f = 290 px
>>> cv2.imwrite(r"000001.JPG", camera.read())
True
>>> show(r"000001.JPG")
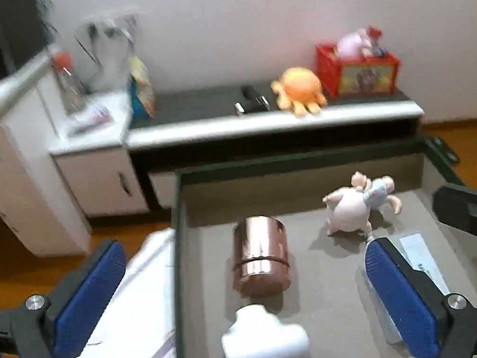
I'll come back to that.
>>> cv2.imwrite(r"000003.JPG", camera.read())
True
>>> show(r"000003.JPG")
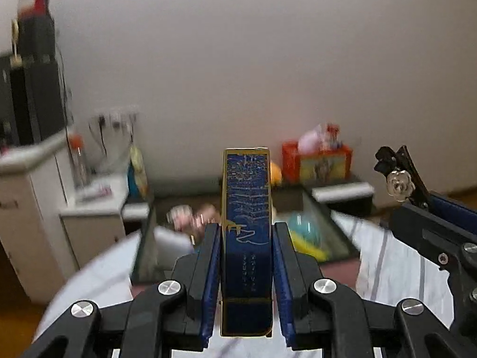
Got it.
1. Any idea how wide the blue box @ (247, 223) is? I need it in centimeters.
1.8 cm
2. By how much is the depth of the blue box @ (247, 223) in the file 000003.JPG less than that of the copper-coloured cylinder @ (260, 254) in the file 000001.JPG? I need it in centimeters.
9.2 cm
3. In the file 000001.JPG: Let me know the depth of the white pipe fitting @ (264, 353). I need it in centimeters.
14.1 cm
